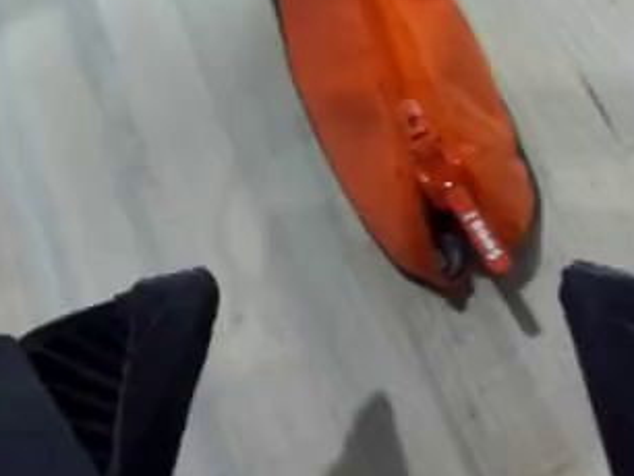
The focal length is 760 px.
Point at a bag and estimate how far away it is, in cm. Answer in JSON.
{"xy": [386, 61], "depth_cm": 31.0}
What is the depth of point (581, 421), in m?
0.338
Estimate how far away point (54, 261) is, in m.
0.414
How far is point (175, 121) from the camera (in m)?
0.426
